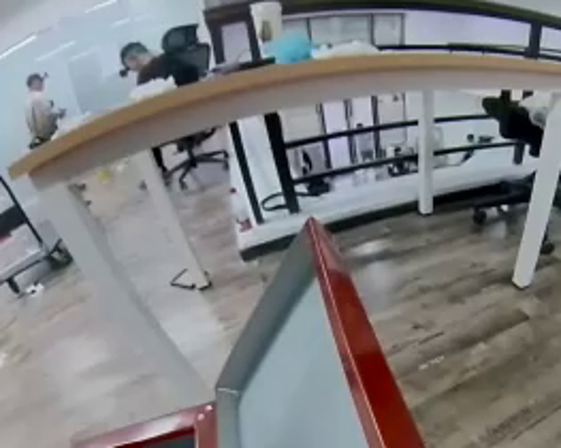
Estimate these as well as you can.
Q1. Could you estimate how far the spot at pixel x=146, y=359 is from the camera, in feet?
A1. The distance from the camera to the spot at pixel x=146, y=359 comes out to 4.0 feet.

Q2. Could you check which is nearer to the camera, the spot at pixel x=449, y=233 or the spot at pixel x=374, y=126?
A2. Looking at the spot at pixel x=449, y=233 and the spot at pixel x=374, y=126, the camera sits closer to the spot at pixel x=449, y=233.

Q3. Please report the distance between the lens and the spot at pixel x=404, y=385. In feet, please.
A3. As far as I can tell, the spot at pixel x=404, y=385 is 2.5 feet from the camera.

Q4. What's the distance to the spot at pixel x=367, y=131 from the camera position, in feet?
A4. The z-distance from the camera to the spot at pixel x=367, y=131 is 5.1 feet.

Q5. I want to know how far the spot at pixel x=331, y=137 is from the camera. In feet, please.
A5. Along the camera's viewing axis, the spot at pixel x=331, y=137 is 5.1 feet out.

Q6. Tell me if the spot at pixel x=523, y=225 is beyond 7.8 feet from the camera.
A6. no

Q7. What's the straight distance from the spot at pixel x=146, y=359 over to the spot at pixel x=449, y=233, in feet?
A7. A string stretched from the spot at pixel x=146, y=359 to the spot at pixel x=449, y=233 would measure 4.4 feet.

